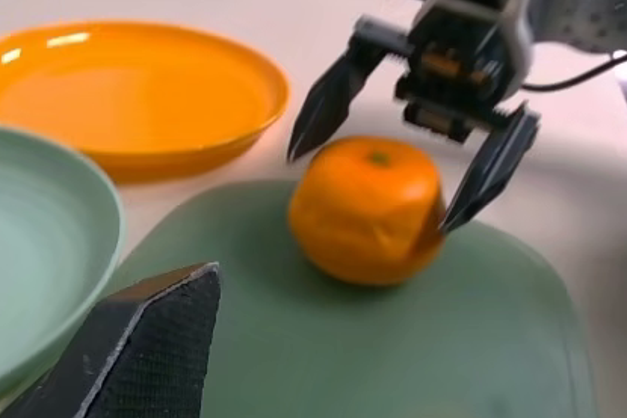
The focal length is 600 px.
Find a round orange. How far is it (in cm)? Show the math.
Pixel: (367, 198)
Edges: (289, 210), (443, 210)
Size in pixels = 443 - 289 = 154 px
True size ≈ 6.7 cm
Distance from the camera = focal length * true size / size in pixels = 600 * 6.7 / 154 = 26.1 cm
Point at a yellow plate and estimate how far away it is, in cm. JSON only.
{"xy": [197, 122], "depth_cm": 37.7}
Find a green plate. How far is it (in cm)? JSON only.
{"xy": [5, 222], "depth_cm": 27.4}
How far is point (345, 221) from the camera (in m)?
0.249
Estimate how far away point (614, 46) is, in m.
0.349
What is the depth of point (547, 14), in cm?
33.5
